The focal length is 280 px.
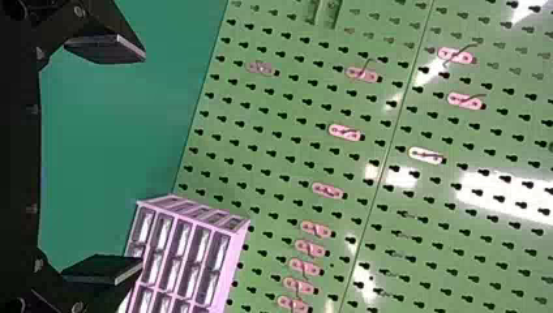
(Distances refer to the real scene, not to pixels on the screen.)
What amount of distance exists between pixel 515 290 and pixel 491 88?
0.48m

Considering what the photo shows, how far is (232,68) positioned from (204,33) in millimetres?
109

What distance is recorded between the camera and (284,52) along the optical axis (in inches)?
28.15

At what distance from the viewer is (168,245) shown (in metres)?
0.57

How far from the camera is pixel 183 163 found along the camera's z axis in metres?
0.73

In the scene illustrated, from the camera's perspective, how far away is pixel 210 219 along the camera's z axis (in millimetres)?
637

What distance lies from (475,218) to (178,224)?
0.68 metres

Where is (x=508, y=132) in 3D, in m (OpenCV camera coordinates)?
(0.545, -0.061, 0.654)

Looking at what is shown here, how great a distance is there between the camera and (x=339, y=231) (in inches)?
27.26

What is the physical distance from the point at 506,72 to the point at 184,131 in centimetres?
78.5

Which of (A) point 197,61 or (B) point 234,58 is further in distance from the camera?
(B) point 234,58

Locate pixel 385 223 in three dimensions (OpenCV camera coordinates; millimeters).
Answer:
(266, 158, 681)

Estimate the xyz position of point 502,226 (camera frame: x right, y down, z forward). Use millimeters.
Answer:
(532, 159, 653)

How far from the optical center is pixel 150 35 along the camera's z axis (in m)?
0.47

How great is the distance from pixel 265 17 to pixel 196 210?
513mm

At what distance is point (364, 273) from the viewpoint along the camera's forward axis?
685mm

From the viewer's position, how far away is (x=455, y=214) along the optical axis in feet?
2.18

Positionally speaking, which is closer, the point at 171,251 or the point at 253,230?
the point at 171,251

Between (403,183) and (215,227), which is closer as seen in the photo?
(215,227)

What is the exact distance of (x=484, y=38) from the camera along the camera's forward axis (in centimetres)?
66.1

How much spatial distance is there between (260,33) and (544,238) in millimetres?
833
